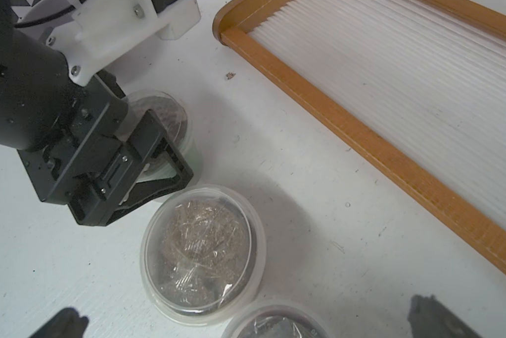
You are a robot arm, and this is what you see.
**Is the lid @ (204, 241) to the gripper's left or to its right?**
Looks like left.

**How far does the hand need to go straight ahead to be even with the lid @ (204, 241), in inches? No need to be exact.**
4 inches from the fingertips.

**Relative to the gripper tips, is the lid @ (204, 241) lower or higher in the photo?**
In the photo, the lid @ (204, 241) appears higher than the gripper tips.

